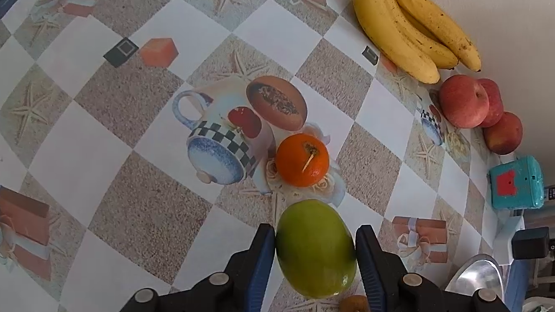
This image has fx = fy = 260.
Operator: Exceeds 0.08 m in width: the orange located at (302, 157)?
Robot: No.
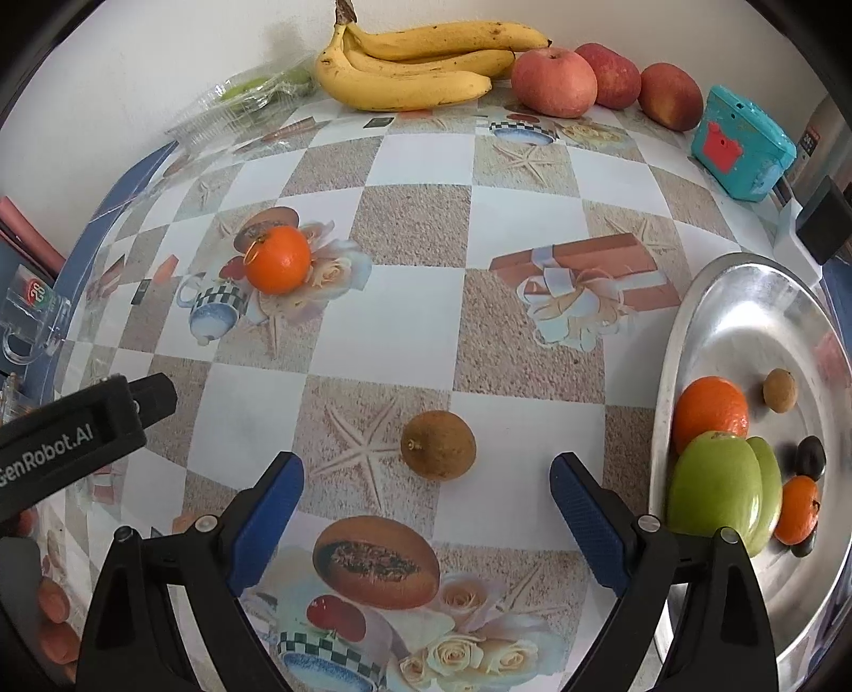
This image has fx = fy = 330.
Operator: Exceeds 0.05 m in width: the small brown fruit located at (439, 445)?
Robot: No.
